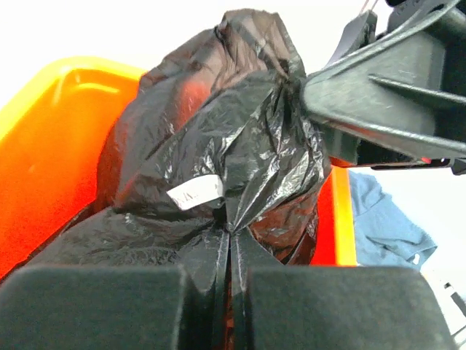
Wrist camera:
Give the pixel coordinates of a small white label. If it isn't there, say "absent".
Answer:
(194, 193)
